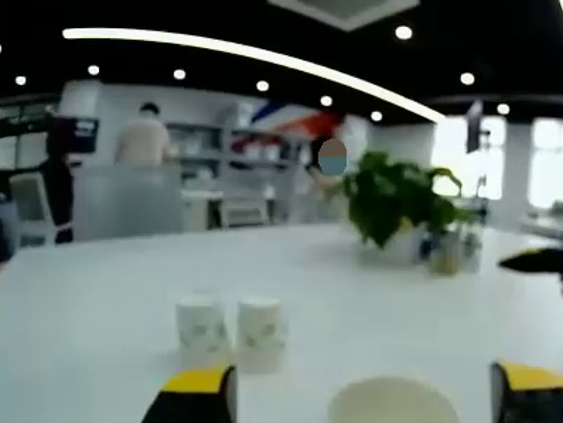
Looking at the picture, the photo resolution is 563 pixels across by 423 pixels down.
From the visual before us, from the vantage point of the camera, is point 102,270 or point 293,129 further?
point 293,129

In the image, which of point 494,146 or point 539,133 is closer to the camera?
point 539,133

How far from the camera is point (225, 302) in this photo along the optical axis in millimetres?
511

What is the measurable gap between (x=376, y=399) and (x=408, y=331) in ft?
0.992

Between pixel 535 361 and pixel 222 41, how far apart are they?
3954 mm

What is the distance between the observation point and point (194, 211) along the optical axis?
283.1 cm

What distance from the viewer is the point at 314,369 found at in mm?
319

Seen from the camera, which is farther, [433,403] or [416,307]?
[416,307]

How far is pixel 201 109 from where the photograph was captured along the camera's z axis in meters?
5.110

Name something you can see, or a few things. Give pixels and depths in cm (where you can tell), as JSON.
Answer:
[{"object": "white table", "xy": [57, 328]}, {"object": "potted green plant", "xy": [403, 205], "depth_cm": 69.0}]

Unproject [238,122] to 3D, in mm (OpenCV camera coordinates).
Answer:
(-854, -1643, 5430)

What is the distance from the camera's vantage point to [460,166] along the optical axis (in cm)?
522.6

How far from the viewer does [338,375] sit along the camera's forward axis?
305 mm

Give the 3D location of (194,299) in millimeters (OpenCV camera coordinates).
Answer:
(-101, 94, 319)

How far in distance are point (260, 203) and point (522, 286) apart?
2.661 metres

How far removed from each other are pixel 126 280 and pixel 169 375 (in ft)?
1.170

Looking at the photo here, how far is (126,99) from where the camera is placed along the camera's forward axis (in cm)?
440.9

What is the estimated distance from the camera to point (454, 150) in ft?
17.489
